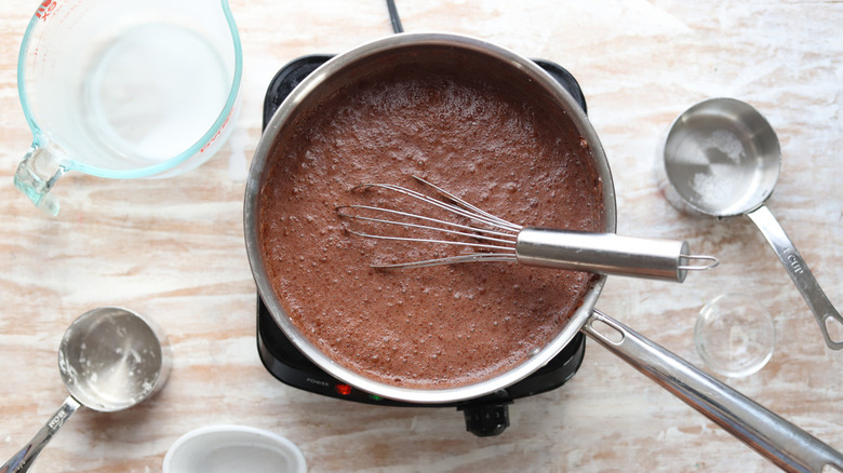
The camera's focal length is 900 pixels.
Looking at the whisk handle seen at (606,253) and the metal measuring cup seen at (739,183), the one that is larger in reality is the metal measuring cup.
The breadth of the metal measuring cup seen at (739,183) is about 78 mm.
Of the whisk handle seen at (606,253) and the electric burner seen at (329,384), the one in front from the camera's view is the whisk handle.
